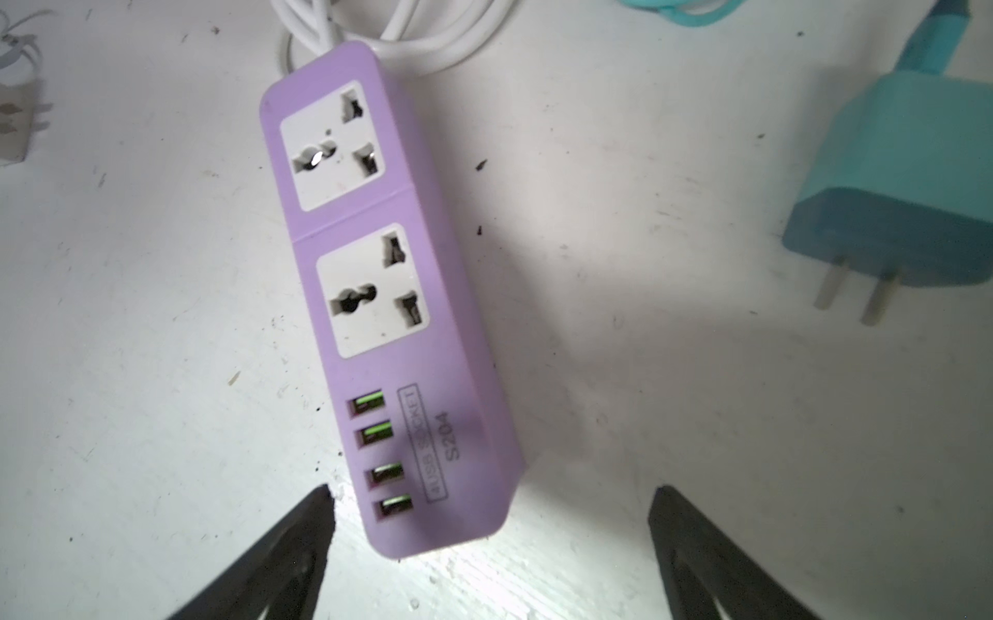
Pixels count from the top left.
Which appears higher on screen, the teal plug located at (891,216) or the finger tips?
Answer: The teal plug located at (891,216) is higher in the frame.
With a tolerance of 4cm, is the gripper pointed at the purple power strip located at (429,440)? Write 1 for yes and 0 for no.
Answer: 1
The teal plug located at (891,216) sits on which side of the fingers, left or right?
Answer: Looks like right.
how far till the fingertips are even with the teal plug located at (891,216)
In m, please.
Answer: 0.032m or so.
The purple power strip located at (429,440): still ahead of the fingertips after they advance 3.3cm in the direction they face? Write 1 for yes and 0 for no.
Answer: 0
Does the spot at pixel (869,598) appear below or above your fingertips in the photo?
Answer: The spot at pixel (869,598) appears below the fingertips in the photo.
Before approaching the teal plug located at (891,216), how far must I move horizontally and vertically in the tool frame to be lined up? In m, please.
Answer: You'd move 0.107m to the right and 0.066m up.
